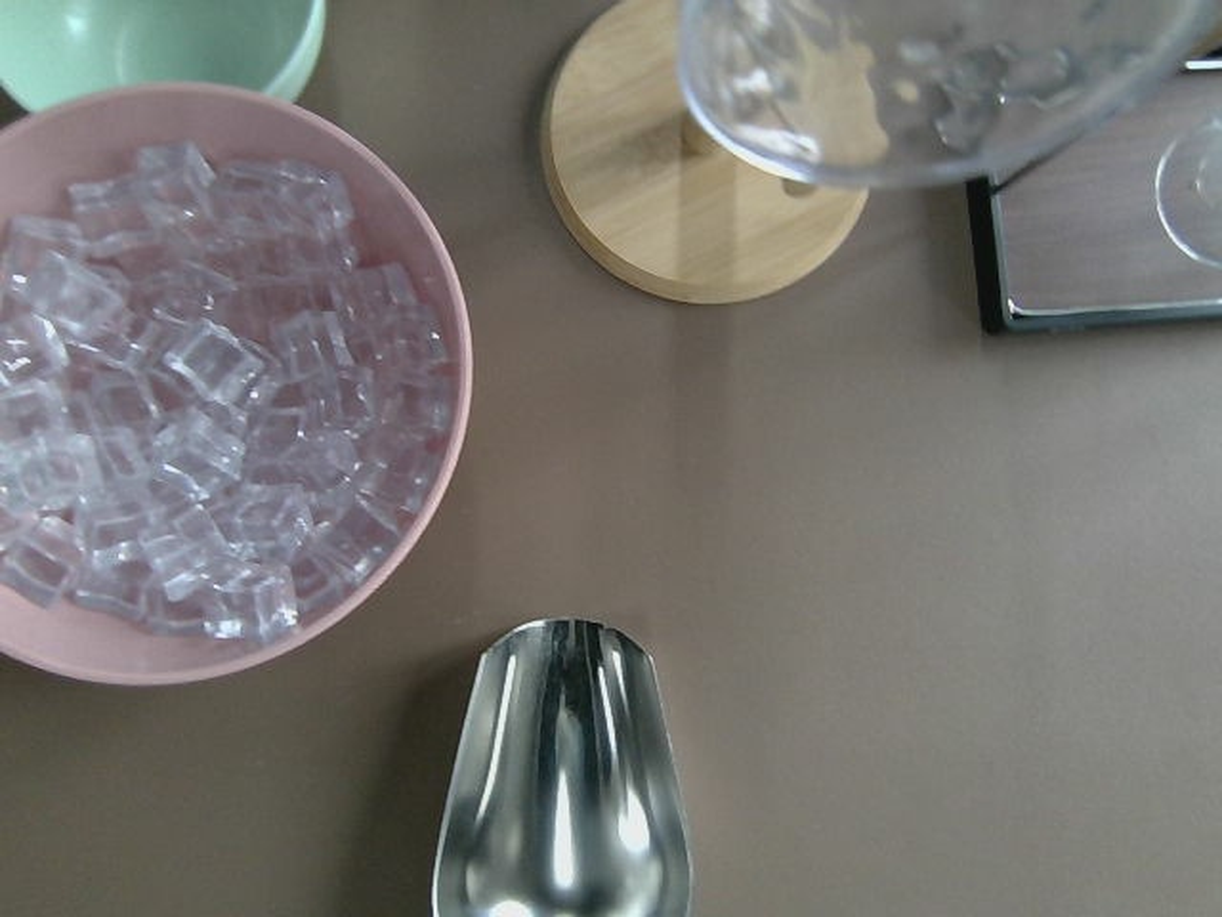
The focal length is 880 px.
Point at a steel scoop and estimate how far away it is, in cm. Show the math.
Location: (562, 822)
Edge pixels: (455, 767), (674, 767)
Apparent size = 674 - 455 = 219 px
Physical size ≈ 9.3 cm
Distance = focal length · physical size / apparent size = 880 · 9.3 / 219 = 37.4 cm
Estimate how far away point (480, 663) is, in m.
0.38
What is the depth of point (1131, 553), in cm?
41.7
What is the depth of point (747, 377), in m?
0.41
